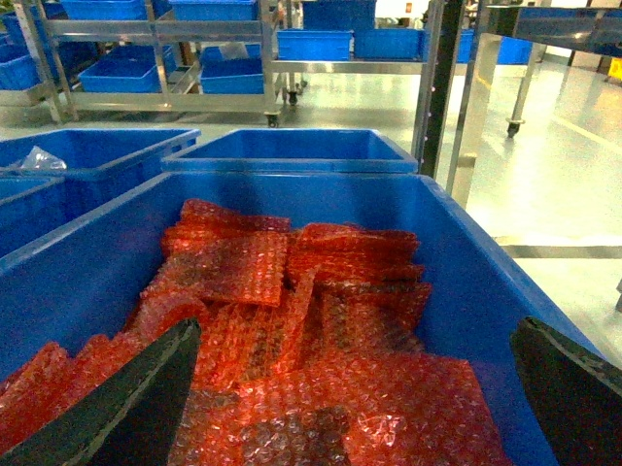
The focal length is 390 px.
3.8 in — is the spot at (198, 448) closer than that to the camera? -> Nope.
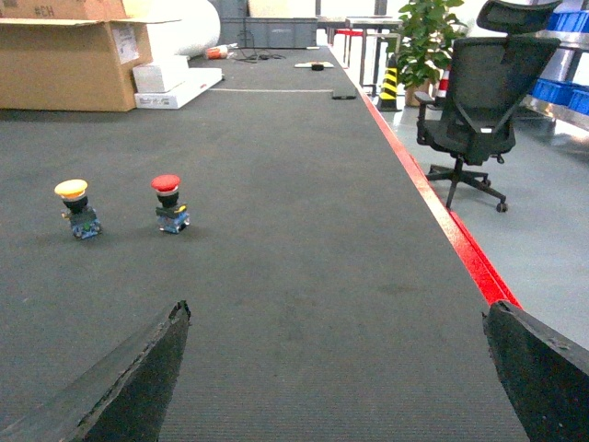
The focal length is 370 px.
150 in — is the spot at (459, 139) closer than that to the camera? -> Yep.
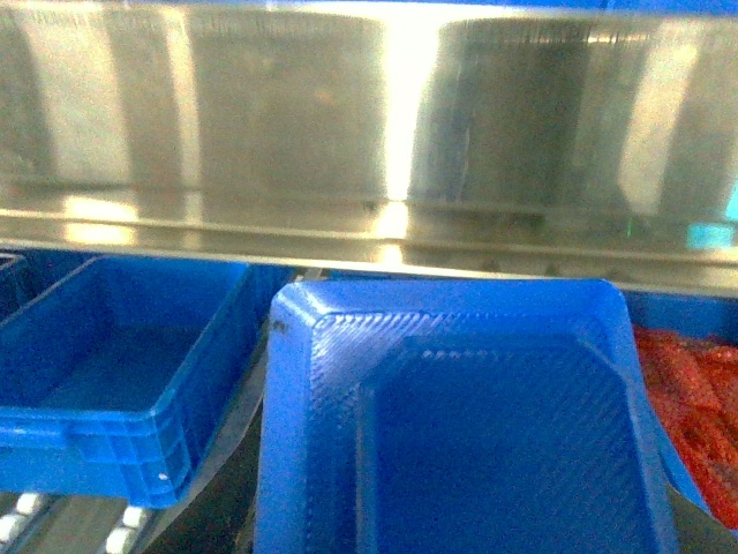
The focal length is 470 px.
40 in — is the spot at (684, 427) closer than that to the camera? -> Yep.
